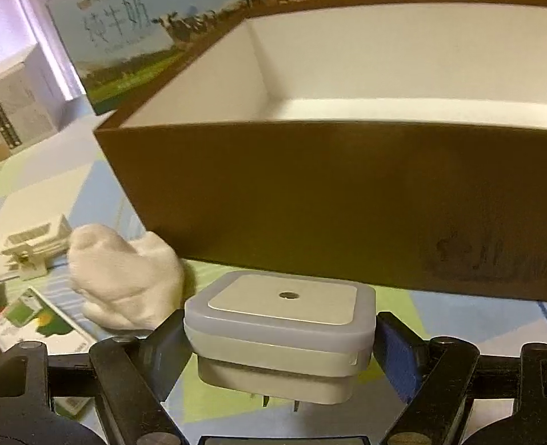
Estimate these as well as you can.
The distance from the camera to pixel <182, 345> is 12.2 cm.
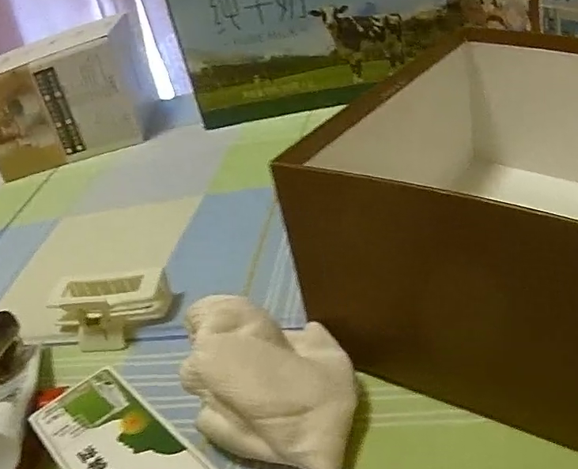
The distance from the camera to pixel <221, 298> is 28.1 cm.
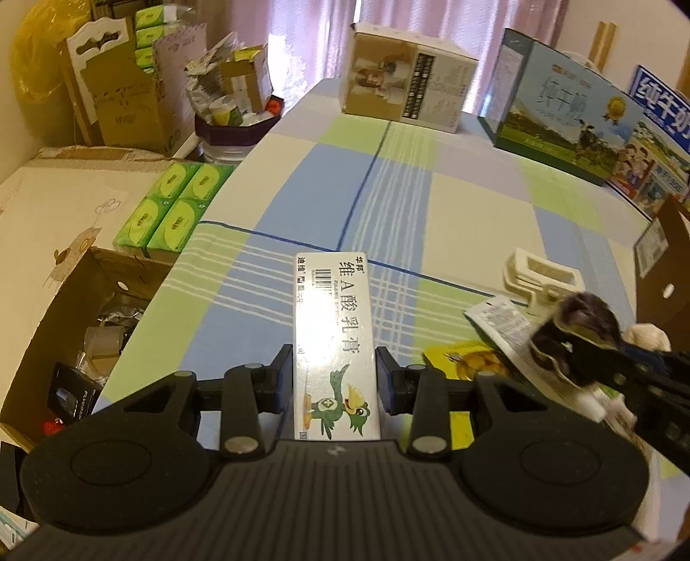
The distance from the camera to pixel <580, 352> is 13.1 cm.
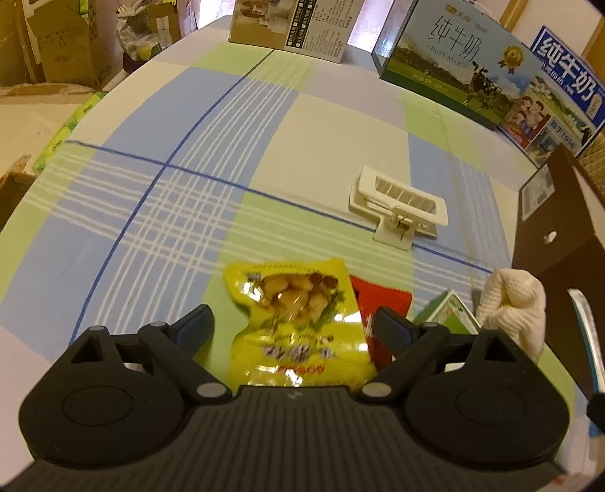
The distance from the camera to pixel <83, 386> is 4.9 cm.
